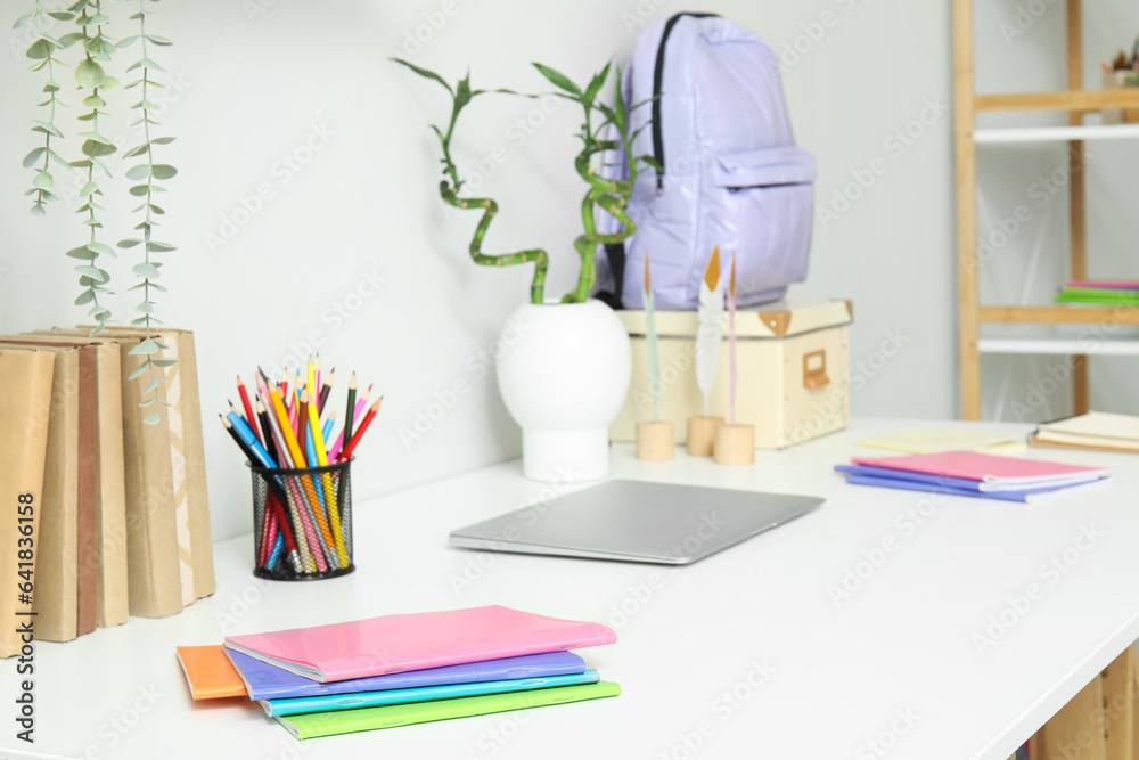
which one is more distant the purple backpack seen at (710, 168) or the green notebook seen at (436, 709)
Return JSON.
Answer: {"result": "purple backpack"}
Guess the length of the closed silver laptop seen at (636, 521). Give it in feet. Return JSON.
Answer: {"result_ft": 1}
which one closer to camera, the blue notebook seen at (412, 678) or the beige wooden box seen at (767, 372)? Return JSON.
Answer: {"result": "blue notebook"}
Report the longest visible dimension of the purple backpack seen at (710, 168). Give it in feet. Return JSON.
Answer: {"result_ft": 1}
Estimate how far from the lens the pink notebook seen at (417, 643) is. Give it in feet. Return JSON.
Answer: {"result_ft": 4}
